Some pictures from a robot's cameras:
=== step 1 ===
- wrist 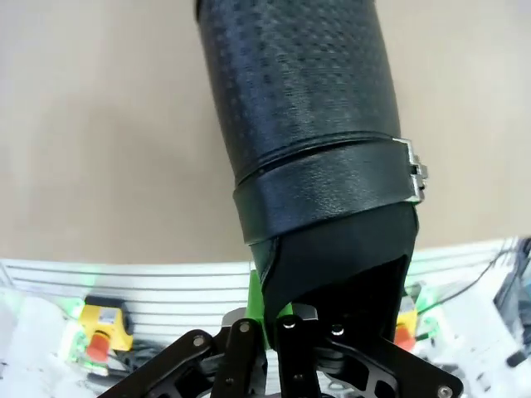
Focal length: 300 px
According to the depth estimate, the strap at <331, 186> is 0.084 meters from the camera.
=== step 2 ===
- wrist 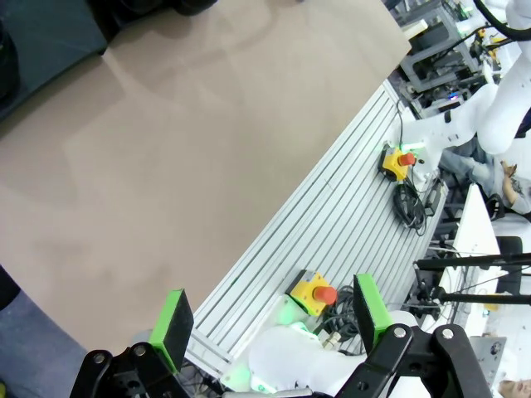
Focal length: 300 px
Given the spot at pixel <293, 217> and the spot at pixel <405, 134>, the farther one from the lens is the spot at pixel <405, 134>.
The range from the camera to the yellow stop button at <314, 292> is 0.625 meters.
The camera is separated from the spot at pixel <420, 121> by 0.893 meters.
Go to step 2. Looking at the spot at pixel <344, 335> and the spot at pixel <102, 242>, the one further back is the spot at pixel <344, 335>.
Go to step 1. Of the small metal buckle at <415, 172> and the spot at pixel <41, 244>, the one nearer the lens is the small metal buckle at <415, 172>.
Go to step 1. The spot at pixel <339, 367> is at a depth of 0.095 meters.
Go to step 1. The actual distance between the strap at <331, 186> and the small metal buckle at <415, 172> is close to 0.035 meters.
